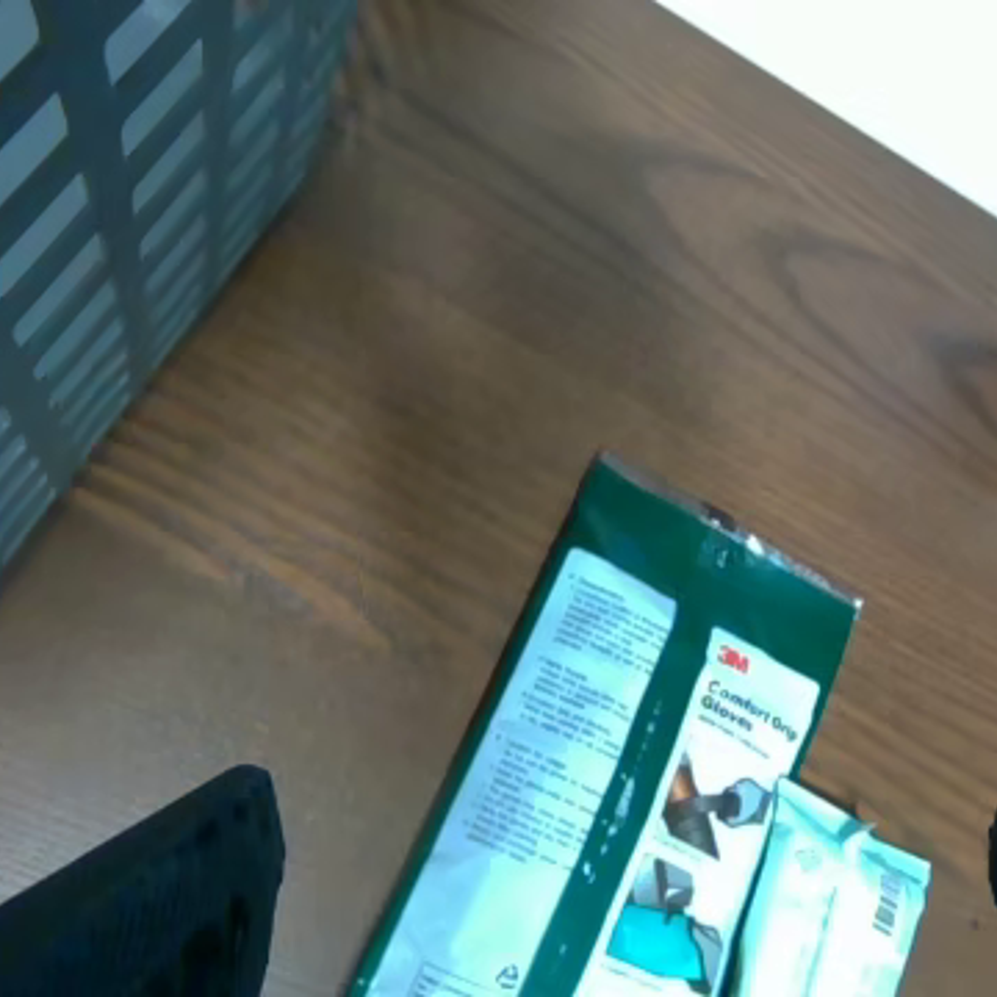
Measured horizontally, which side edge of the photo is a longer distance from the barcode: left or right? left
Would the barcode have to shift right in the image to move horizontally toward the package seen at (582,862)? no
